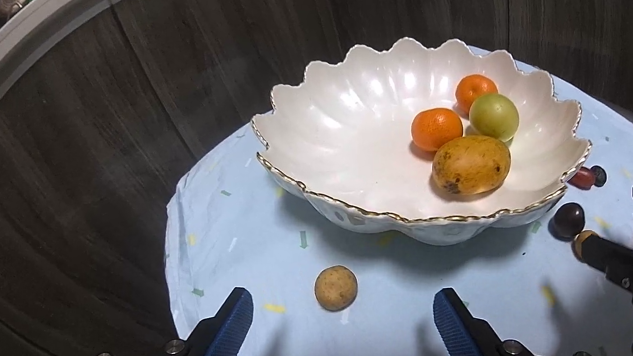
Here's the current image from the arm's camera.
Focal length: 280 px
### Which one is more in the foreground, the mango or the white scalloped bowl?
the mango

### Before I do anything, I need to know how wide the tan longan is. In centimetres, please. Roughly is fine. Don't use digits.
three centimetres

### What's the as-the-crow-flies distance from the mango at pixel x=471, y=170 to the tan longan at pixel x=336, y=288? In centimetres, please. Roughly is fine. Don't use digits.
twelve centimetres

